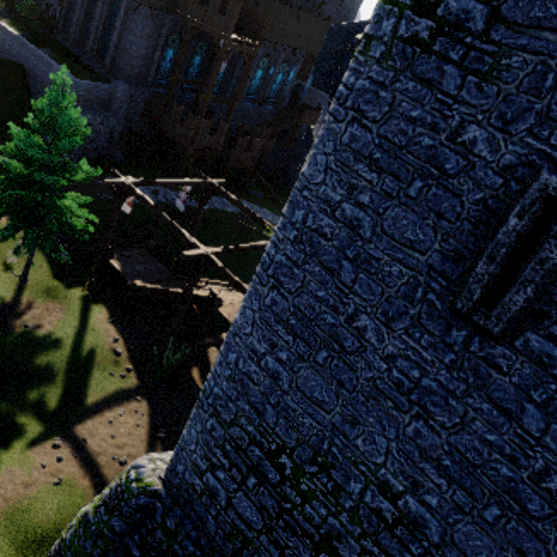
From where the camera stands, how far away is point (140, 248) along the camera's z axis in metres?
31.3

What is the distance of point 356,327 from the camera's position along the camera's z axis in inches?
399

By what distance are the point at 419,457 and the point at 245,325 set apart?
13.5ft

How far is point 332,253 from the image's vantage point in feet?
33.5

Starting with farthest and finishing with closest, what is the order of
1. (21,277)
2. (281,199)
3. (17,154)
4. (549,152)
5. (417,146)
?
(281,199), (21,277), (17,154), (417,146), (549,152)

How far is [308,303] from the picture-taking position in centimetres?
1071

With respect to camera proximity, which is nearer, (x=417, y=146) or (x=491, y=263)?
(x=491, y=263)

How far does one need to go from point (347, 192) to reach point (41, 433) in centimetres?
1642

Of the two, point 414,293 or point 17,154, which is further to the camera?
point 17,154

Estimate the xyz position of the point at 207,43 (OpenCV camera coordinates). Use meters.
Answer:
(-5.88, -19.33, 42.75)

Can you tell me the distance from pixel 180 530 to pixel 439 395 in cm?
777

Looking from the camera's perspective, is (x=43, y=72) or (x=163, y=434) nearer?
(x=163, y=434)

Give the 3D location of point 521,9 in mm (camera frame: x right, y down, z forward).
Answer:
(3339, -3786, 7811)

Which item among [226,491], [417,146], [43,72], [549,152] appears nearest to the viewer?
[549,152]

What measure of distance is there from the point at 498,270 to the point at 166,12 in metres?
36.9

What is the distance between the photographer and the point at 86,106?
122ft

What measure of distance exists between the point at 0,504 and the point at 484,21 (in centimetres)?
1878

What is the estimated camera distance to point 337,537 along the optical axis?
11.0 metres

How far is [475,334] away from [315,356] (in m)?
3.04

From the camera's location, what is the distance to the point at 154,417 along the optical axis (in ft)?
75.9

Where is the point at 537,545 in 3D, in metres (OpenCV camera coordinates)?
(3.62, 3.77, 8.83)

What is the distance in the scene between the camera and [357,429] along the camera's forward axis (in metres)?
10.4

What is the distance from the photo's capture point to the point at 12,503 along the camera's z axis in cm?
1762
